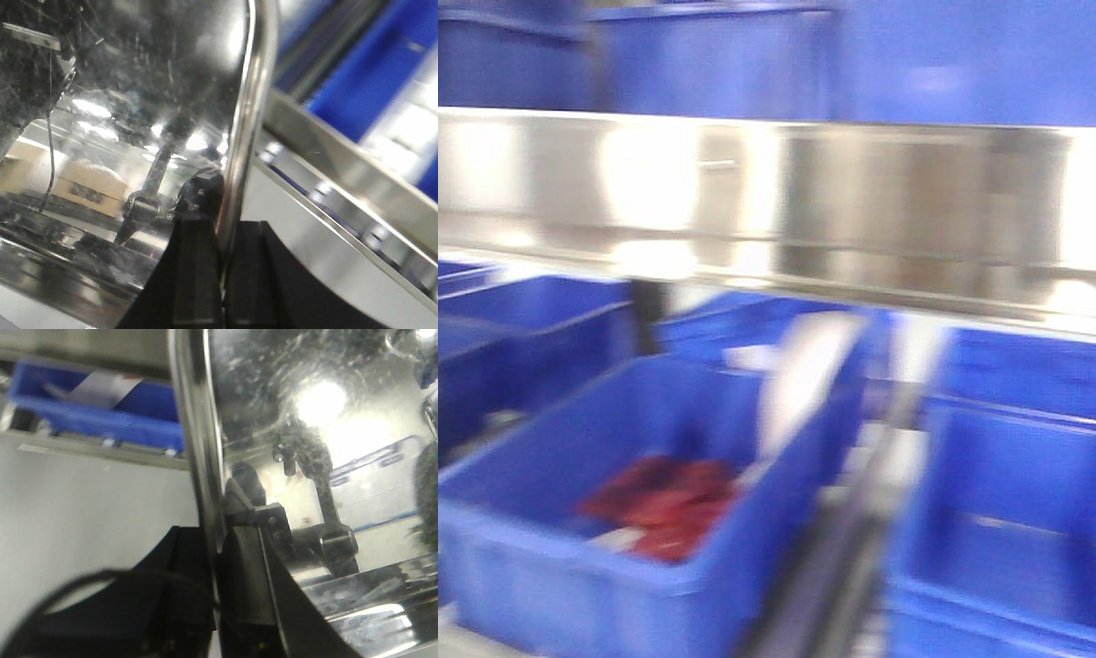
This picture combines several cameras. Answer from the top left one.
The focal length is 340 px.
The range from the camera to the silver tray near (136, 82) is 6.0in.
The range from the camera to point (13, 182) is 6.5in.
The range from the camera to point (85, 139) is 6.2in.
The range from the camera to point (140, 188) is 5.9in.
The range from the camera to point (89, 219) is 6.1in.
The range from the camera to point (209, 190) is 5.2in.
